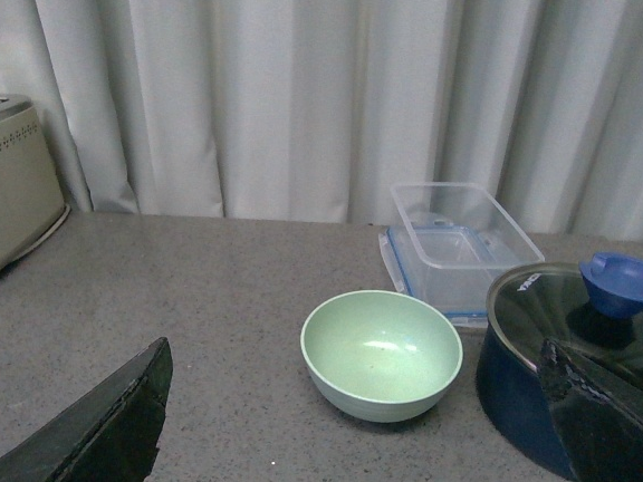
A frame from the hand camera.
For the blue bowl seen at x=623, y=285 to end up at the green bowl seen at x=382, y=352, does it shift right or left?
left
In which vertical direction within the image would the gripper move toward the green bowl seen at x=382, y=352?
down
